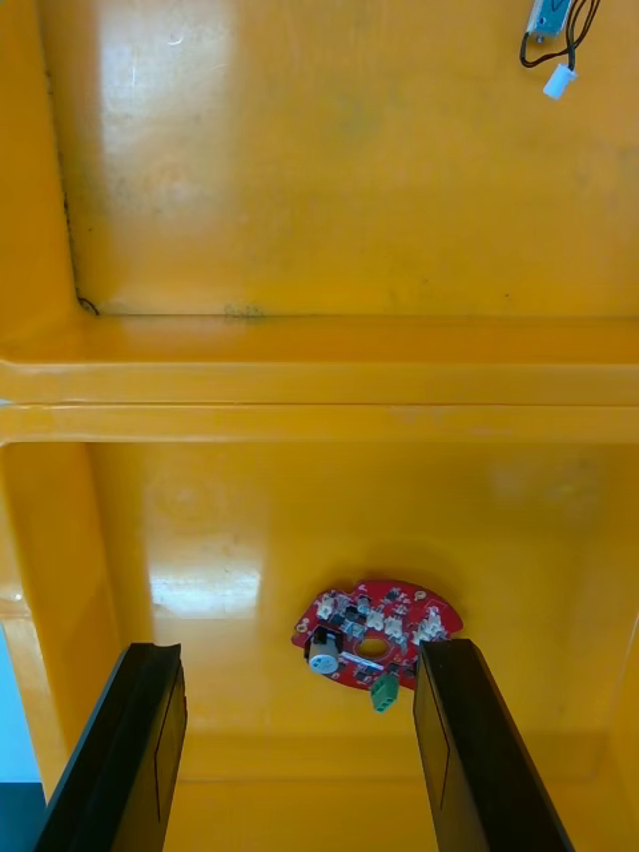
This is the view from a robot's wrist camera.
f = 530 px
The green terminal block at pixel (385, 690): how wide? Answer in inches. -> 0.6 in
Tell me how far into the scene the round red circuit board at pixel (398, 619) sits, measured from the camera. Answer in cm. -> 27.9 cm
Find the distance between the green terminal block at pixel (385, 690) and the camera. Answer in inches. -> 11.7 in
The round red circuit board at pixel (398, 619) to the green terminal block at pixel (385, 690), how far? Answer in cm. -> 5.2 cm
